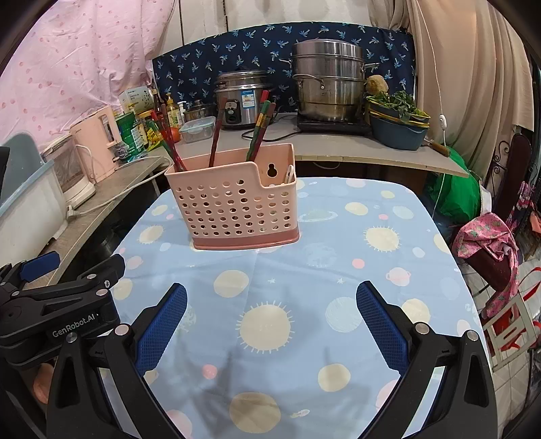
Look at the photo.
Q: How far would I have to move to get from the white utensil at (289, 173) to point (363, 236) in a straight line?
A: approximately 16.4 centimeters
Q: Check which of point (345, 375) and the white utensil at (289, 173) is farther from the camera.
A: the white utensil at (289, 173)
Q: At what distance from the camera does point (273, 122) appear?
A: approximately 87.7 centimeters
Q: Of point (443, 225) and point (363, 236), which has the smaller depth?
A: point (363, 236)
